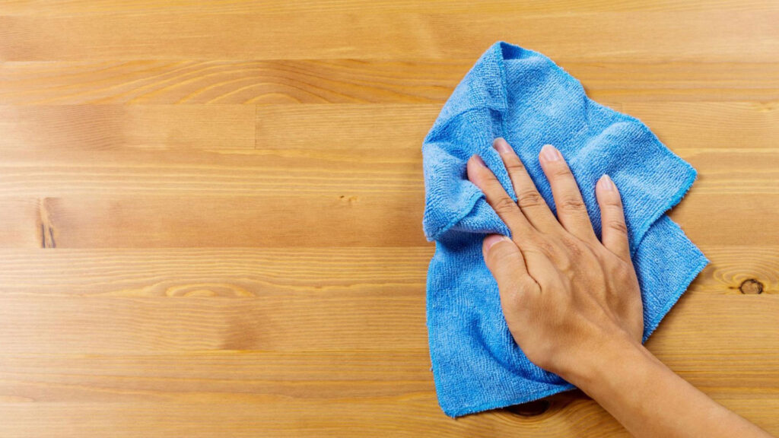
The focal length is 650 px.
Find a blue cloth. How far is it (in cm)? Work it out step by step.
Position in the image: (465, 216)
Edges: (465, 412), (578, 82)
Apparent span = √((578 - 465)² + (412 - 82)²) = 349 px
Real span ≈ 28.5 cm
Depth = focal length · real span / apparent span = 650 · 28.5 / 349 = 53.1 cm
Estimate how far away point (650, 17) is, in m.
0.581
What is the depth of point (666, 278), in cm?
52.9
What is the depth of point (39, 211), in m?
0.555
